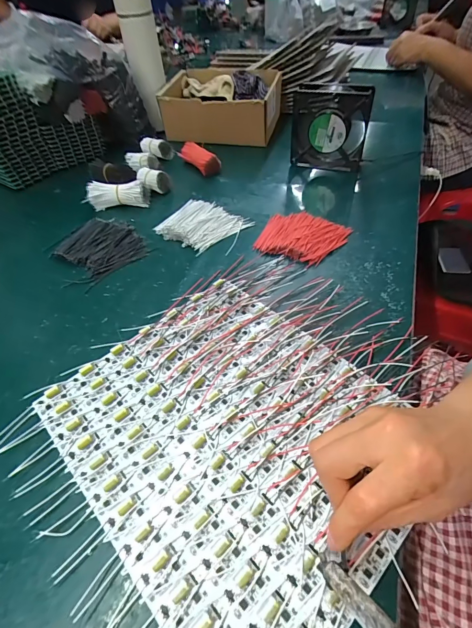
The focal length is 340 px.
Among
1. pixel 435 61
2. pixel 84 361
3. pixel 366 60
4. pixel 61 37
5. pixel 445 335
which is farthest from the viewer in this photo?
pixel 366 60

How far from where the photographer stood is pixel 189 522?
0.809 ft

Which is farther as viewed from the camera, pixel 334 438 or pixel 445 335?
pixel 445 335

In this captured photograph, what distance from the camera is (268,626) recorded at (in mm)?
207

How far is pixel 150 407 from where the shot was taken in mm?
308

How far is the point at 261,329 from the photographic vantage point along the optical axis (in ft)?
1.186

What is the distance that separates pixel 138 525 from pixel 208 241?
33.9 centimetres

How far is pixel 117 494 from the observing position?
26.1 cm

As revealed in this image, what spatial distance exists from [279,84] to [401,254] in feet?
1.528

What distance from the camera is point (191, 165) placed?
615 millimetres

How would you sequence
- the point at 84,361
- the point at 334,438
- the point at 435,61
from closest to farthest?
the point at 334,438
the point at 84,361
the point at 435,61

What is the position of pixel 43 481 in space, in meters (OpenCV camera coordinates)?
(-0.152, 0.132, 0.268)

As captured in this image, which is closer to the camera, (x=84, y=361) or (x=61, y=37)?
(x=84, y=361)

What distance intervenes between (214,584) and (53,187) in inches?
24.26

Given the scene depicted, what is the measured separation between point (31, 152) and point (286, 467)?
634mm

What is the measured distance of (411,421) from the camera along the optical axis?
0.215 meters

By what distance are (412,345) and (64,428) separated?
33.4 centimetres

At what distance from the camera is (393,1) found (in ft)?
4.415

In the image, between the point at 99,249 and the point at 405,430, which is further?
the point at 99,249

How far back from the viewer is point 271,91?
61.7 centimetres

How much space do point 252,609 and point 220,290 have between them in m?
0.286

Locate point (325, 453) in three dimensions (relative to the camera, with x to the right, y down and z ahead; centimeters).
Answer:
(5.8, 9.0, 21.9)

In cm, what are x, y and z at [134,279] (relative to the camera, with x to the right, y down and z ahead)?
(-12.8, -4.3, 43.0)
